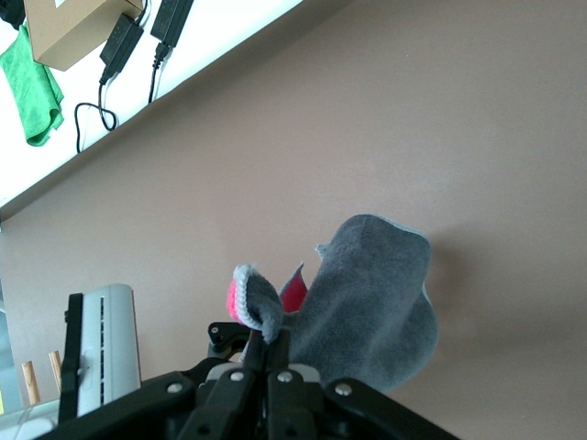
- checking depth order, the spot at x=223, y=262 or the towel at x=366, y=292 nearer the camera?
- It looks like the towel at x=366, y=292 is nearer.
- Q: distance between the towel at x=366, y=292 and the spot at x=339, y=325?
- 2.6 cm or so.
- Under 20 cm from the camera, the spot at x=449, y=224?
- Nope
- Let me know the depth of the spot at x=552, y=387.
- About 40.3 cm from the camera.
